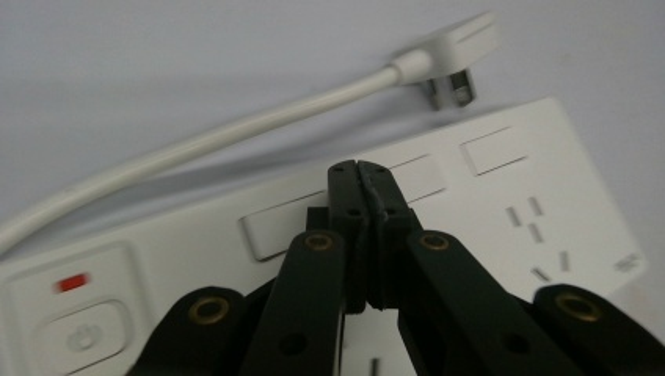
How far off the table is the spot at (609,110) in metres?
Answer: 0.000 m
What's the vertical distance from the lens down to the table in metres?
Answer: 0.130 m
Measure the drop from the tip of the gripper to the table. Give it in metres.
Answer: 0.029 m
